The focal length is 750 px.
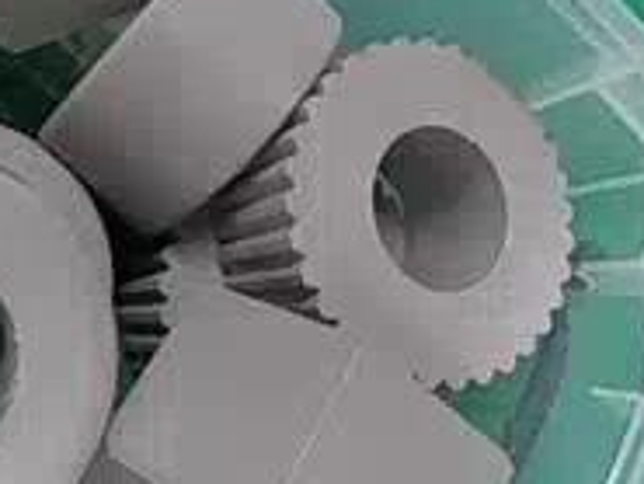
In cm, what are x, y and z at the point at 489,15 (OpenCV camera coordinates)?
(5.0, -7.0, 23.7)

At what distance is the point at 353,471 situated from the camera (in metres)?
0.162

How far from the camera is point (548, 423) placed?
0.227 metres

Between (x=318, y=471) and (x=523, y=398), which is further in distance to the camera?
(x=523, y=398)

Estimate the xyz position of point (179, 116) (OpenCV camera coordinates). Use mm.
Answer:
(-40, -35, 207)

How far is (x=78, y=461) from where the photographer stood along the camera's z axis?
17.1 centimetres

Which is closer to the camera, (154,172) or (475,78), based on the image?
(154,172)

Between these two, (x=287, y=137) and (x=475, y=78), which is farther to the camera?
(x=475, y=78)

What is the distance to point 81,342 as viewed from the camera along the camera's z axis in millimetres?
172

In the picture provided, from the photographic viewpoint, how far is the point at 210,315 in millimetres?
190

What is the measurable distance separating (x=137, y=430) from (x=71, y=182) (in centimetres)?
8.6

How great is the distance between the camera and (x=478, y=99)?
0.244 meters

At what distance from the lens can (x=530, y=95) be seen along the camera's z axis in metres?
0.258

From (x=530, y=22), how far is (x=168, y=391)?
5.99 inches

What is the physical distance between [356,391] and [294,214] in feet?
0.192

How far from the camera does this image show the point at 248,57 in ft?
0.686

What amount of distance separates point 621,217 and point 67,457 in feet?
0.606
